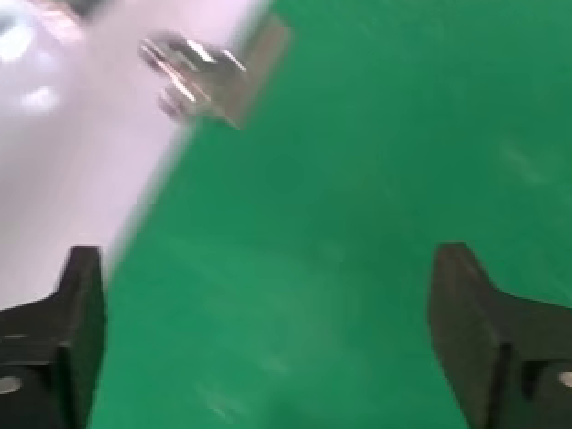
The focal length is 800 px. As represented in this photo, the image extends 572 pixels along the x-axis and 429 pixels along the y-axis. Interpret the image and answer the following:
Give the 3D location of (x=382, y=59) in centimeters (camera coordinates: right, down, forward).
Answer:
(4.5, -7.4, 39.3)

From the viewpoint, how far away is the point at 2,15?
699 millimetres

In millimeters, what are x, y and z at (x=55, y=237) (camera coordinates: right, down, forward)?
(-148, 15, 499)

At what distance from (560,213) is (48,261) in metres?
0.306

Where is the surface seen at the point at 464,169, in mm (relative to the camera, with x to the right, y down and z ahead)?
(72, -18, 337)

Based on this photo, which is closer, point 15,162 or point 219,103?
point 219,103

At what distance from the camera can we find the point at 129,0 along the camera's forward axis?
67.1 centimetres

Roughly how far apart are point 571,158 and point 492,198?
38 mm

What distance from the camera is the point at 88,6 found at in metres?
0.673

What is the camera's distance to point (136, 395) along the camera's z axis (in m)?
0.287

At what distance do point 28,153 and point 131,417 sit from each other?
0.333 meters

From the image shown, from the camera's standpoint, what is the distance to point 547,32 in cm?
38.7

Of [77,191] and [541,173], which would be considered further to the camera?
[77,191]

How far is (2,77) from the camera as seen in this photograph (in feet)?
2.072

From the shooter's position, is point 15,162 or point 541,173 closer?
point 541,173

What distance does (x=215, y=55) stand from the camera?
1.355ft

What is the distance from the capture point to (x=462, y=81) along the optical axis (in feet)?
1.223

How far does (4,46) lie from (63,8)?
6.0 centimetres

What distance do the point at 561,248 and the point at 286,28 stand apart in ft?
0.623

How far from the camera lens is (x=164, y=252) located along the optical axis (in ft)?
1.086

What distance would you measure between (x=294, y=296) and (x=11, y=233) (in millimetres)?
276
